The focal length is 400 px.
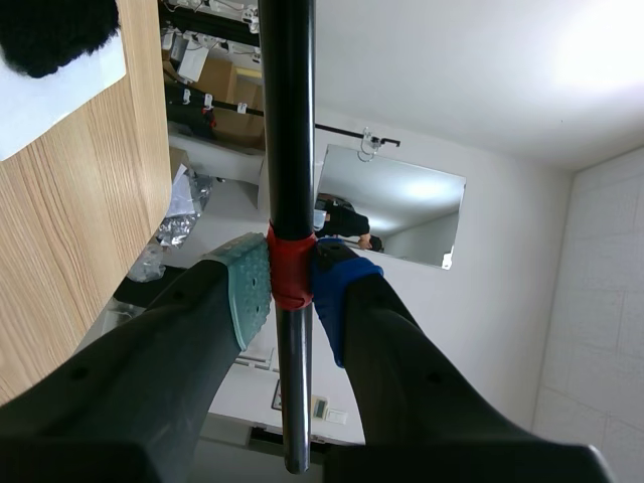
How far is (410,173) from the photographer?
271.2cm

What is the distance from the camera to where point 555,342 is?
2.537 meters

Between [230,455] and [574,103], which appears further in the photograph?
[230,455]

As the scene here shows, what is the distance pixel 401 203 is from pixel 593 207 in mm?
1207

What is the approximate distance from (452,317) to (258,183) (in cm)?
154.1

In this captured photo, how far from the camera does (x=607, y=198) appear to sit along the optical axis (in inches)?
93.50

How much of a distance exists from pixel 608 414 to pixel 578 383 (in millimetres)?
250

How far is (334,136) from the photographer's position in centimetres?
269.7

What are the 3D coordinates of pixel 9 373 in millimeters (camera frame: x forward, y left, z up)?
(323, 265, -112)

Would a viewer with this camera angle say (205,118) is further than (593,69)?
Yes

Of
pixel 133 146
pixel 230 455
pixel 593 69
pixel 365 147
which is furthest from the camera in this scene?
pixel 230 455

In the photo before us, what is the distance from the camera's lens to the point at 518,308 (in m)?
2.650

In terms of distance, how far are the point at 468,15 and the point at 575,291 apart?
1.826 metres

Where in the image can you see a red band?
(290, 264)

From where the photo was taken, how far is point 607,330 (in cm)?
216.0

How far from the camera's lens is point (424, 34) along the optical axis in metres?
1.735

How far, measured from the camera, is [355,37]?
1863 mm

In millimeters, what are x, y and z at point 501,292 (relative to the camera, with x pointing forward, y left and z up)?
(2657, -1177, -360)
